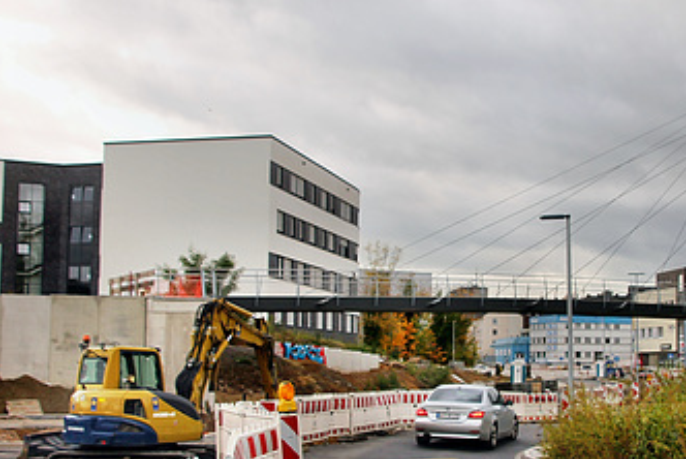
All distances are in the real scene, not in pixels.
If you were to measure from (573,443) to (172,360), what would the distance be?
2932 centimetres

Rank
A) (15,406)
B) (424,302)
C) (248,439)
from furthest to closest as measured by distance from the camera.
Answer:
(424,302) > (15,406) > (248,439)

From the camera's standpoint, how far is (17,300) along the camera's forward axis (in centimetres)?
4386

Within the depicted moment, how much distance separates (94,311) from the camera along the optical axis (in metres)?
44.1

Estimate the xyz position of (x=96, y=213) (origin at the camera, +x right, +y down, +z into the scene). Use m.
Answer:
(-18.41, -1.09, 76.60)

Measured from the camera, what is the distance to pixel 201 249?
212ft

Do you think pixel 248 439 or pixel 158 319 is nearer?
pixel 248 439

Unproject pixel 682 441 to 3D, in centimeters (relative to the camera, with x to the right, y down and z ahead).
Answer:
(534, 334, 1472)

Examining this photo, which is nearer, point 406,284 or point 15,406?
point 15,406

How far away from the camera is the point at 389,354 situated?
78.0 m

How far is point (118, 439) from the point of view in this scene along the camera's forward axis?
16975mm

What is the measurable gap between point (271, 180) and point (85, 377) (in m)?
47.6

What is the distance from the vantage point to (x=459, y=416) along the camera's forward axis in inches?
974

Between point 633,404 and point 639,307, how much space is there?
39074 mm

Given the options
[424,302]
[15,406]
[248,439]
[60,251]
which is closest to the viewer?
[248,439]

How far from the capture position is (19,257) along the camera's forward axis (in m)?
75.3

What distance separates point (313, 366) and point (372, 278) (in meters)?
6.92

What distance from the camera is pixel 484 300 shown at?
5183 centimetres

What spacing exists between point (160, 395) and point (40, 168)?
61.9m

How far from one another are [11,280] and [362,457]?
58.6 m

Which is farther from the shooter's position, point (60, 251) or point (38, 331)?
point (60, 251)

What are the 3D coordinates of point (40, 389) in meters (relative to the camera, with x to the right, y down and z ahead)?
(-12.48, 6.71, 42.19)

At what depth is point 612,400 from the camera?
62.0ft
